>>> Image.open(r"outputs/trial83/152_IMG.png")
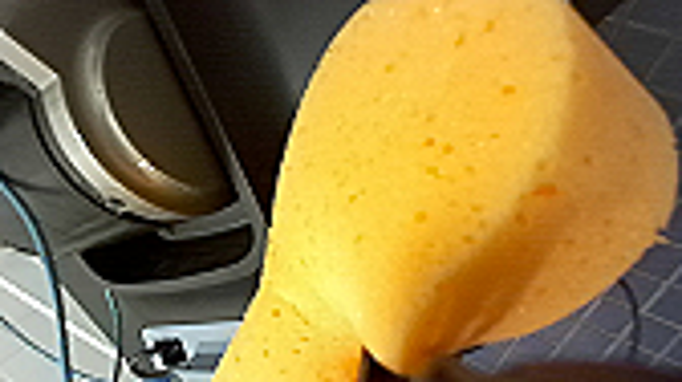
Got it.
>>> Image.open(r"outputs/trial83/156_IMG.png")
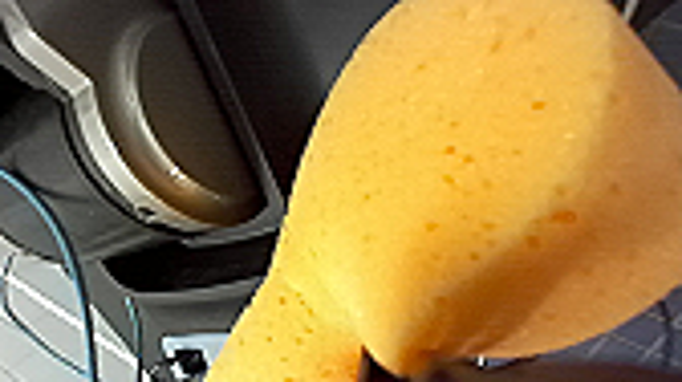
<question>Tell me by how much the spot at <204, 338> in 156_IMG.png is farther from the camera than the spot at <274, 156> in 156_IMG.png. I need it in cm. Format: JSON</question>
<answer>{"estimate_cm": 10.3}</answer>
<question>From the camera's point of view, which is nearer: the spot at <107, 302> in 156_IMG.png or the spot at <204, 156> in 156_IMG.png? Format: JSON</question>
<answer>{"estimate": "spot at <204, 156> in 156_IMG.png"}</answer>
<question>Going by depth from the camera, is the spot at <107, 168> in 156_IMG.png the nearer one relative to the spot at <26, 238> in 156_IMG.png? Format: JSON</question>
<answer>{"estimate": true}</answer>
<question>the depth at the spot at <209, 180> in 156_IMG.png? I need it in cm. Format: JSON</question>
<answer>{"estimate_cm": 17.3}</answer>
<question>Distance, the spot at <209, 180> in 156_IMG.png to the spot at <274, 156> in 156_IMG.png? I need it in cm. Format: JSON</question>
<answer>{"estimate_cm": 3.6}</answer>
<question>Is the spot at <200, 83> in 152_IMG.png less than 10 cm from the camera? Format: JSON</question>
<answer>{"estimate": false}</answer>
